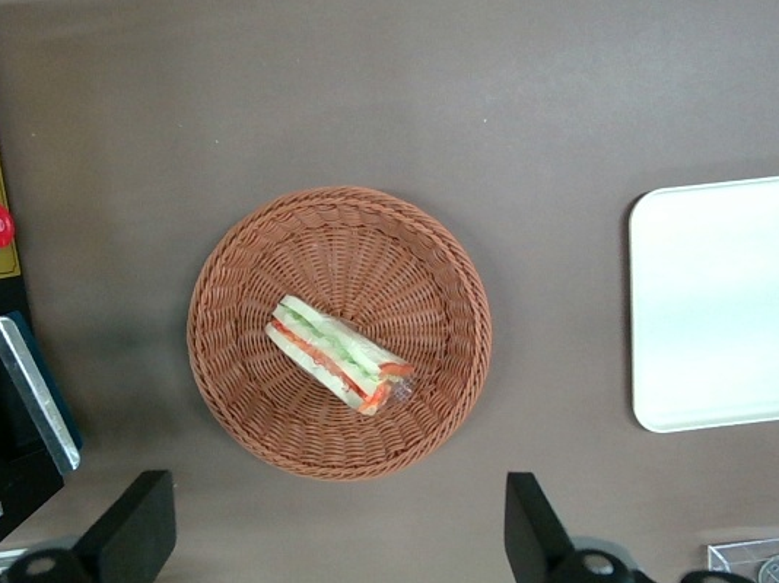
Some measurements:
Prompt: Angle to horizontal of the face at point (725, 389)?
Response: about 0°

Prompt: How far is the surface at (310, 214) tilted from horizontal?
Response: about 60°

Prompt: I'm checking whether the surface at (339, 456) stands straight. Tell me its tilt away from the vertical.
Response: about 33°

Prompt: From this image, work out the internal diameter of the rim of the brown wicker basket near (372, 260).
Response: about 10.8 inches

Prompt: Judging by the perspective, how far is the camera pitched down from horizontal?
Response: about 80°

